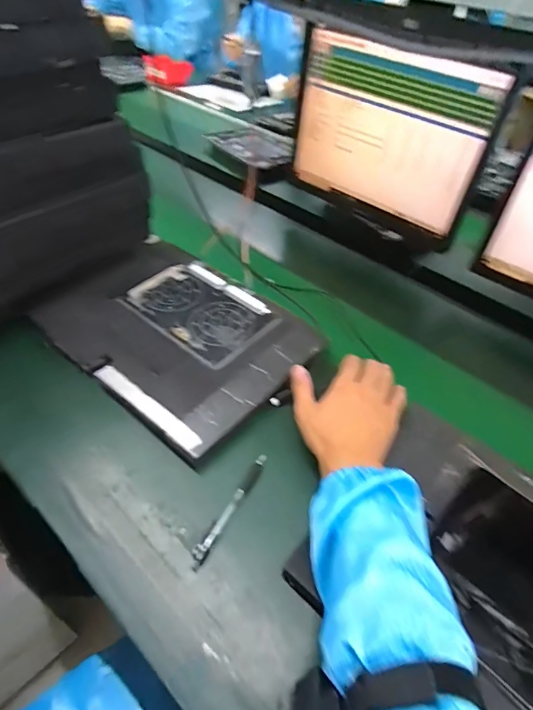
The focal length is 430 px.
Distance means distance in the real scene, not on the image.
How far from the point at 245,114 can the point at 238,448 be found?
4.356 ft

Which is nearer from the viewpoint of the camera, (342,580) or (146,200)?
(342,580)

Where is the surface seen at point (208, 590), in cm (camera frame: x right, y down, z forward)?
(-5.4, 22.1, 39.9)

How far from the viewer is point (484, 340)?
0.765m

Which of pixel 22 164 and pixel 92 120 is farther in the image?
pixel 92 120

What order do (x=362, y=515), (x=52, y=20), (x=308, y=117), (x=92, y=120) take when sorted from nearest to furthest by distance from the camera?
(x=362, y=515) < (x=52, y=20) < (x=92, y=120) < (x=308, y=117)

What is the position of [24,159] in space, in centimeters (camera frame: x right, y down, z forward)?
(-27.7, -22.4, 48.7)

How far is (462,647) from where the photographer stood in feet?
0.954

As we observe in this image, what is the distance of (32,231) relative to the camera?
540 millimetres

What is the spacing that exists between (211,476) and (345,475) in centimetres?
16.2

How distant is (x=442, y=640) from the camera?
11.14 inches

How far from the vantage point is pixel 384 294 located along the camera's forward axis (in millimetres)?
838

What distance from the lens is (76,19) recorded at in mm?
457

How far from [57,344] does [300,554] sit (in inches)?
15.83

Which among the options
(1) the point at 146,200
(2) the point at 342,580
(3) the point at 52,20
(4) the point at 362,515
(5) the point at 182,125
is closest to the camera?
(2) the point at 342,580

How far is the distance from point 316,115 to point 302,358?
0.509 meters

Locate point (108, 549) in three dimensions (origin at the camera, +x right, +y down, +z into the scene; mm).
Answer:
(-154, 190, 417)

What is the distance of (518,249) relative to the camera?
25.89 inches

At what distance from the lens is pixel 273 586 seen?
1.296 feet

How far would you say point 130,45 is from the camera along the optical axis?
1701 millimetres

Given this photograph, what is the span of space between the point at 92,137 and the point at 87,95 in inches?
1.79

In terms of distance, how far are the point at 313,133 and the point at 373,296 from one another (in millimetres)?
333

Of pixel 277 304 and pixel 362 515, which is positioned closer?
pixel 362 515
